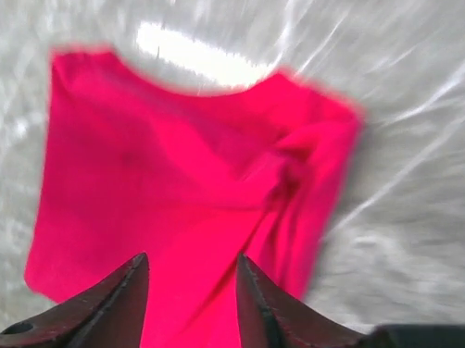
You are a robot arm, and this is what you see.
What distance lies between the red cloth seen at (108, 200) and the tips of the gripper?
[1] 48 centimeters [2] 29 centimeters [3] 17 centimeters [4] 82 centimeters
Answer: 3
